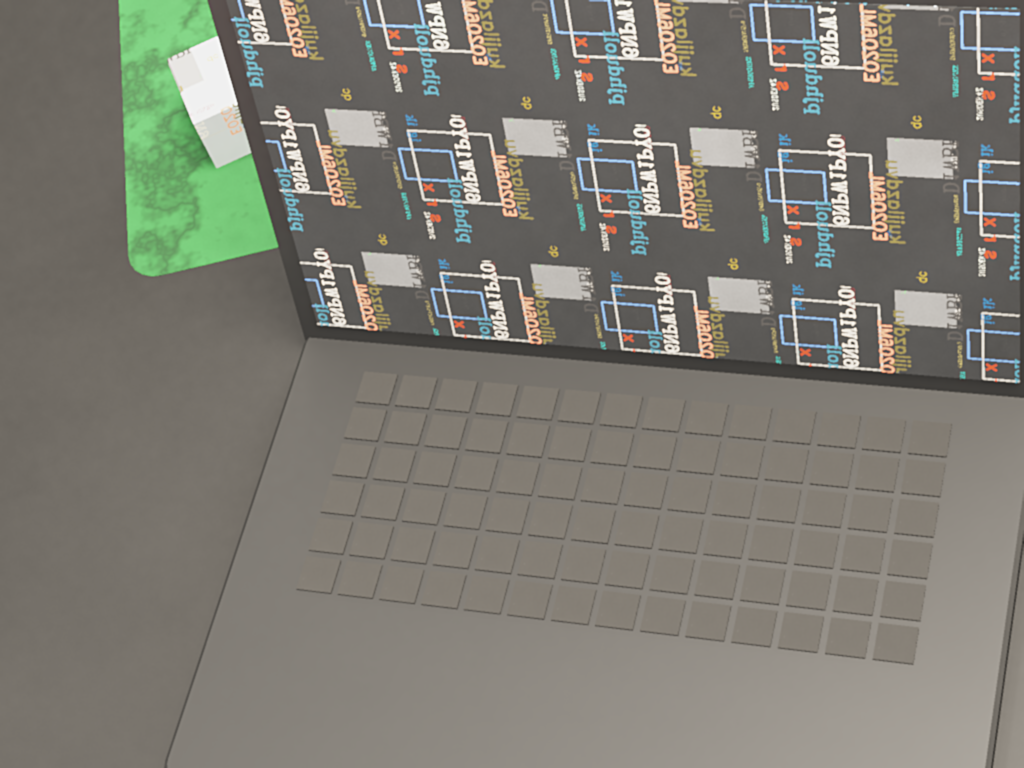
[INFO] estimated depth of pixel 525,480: 38.2 in
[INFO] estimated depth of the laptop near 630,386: 38.8 in
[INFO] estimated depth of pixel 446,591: 37.3 in
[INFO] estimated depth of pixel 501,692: 36.2 in
